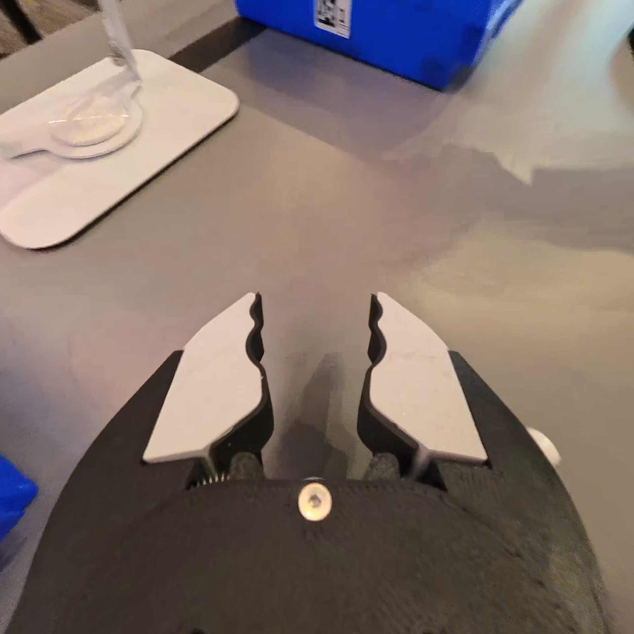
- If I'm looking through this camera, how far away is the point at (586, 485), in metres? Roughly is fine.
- Maybe 0.14 m.
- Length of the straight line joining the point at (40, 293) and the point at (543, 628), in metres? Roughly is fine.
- Looks like 0.27 m.
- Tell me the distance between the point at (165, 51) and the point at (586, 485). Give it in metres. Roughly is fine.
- Best guess: 0.51 m.
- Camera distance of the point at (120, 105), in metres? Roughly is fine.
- It's 0.24 m away.
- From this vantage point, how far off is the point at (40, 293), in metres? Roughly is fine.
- 0.18 m.
